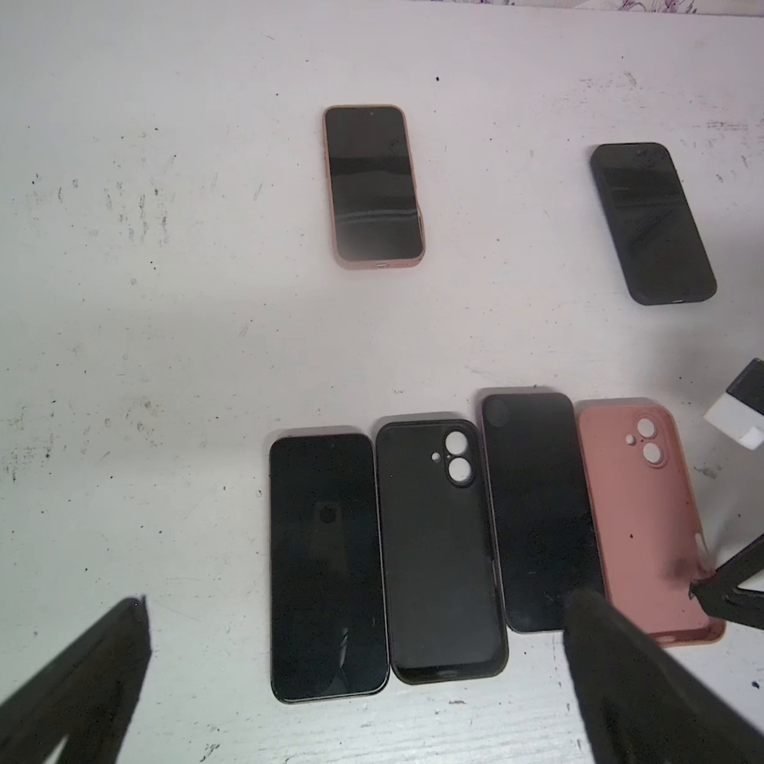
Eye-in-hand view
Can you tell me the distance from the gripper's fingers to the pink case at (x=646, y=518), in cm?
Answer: 29.6 cm
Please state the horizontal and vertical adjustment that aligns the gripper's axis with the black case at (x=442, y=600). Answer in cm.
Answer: right by 5.5 cm, down by 15.5 cm
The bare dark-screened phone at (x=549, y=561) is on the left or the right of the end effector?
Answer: right
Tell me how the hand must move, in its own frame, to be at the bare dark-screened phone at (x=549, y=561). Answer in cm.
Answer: right by 12.9 cm, down by 14.3 cm, forward by 14.2 cm
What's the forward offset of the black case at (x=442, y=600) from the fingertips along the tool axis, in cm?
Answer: 12.3 cm
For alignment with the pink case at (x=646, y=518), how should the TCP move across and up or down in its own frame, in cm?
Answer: right by 20.6 cm, down by 13.3 cm
